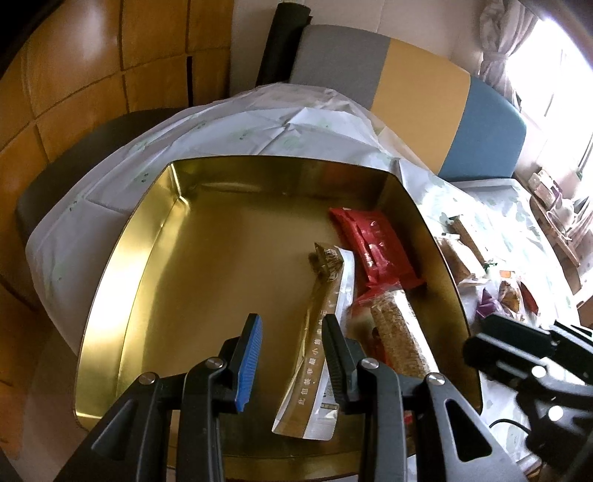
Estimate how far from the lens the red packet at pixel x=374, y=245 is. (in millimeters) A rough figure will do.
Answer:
214 mm
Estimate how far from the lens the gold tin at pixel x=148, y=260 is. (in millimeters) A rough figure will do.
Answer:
198 mm
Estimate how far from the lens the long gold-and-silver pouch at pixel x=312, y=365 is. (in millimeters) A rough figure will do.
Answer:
142 mm
